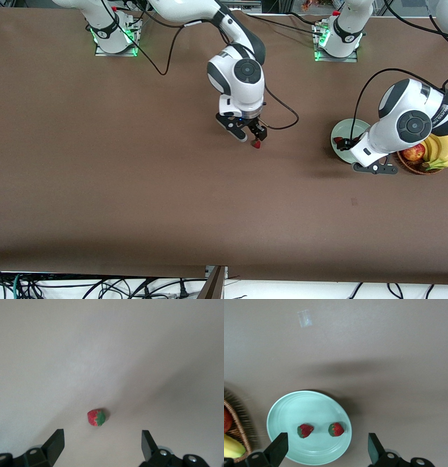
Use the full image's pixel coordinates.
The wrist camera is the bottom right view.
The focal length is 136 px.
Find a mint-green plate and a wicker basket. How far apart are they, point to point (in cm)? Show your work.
Mint-green plate: at (294, 403), depth ≈ 31.6 cm
Wicker basket: at (238, 421), depth ≈ 30.6 cm
Gap across the image ≈ 13.2 cm
Depth gap = 31.6 − 30.6 = 1.0 cm
Total distance = √(gap across the image² + depth gap²) = √(13.2² + 1.0²) = 13.2 cm
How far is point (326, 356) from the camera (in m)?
0.282
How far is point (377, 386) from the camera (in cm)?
29.2
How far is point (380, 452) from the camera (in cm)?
11.4
